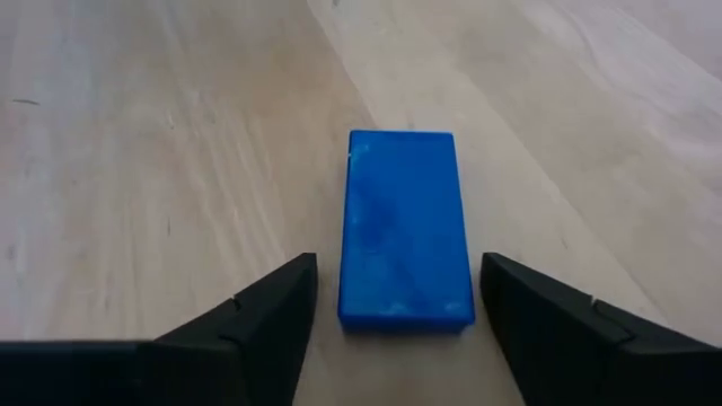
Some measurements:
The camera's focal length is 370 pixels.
Input: State the distance between the gripper fingertips and the blue block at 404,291. (in cm)
Output: Something like 1.5 centimetres.
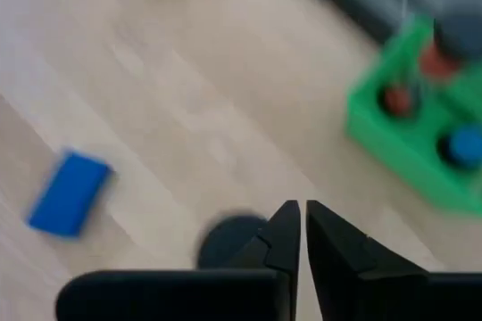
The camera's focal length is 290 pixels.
Input: State the distance between the gripper fingertips and the blue block at 62,206. (in cm)
Output: Something like 20.7 centimetres.
